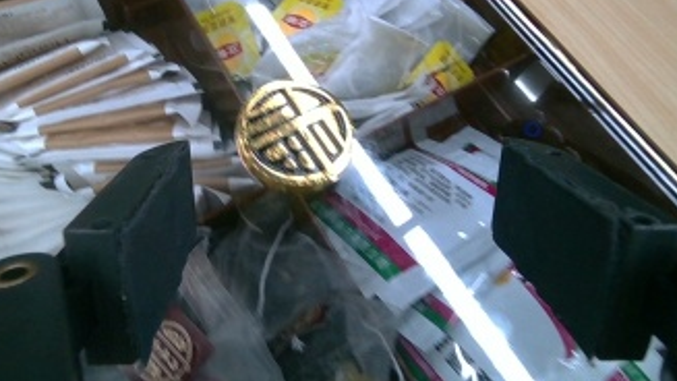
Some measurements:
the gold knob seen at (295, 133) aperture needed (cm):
3
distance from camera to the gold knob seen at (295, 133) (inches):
5
